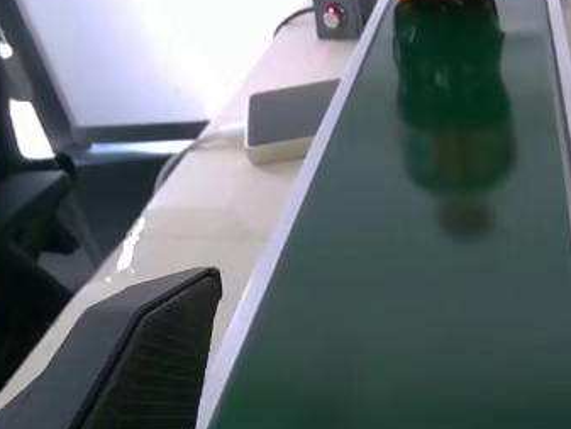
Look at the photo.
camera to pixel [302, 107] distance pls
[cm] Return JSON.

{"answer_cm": 42.3}

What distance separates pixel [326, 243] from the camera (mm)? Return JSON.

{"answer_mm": 192}

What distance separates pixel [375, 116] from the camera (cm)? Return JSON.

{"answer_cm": 25.7}

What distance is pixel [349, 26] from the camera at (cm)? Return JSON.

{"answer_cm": 54.3}

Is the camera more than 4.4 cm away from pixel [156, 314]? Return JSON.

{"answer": true}

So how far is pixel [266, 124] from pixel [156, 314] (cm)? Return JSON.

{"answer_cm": 34.4}

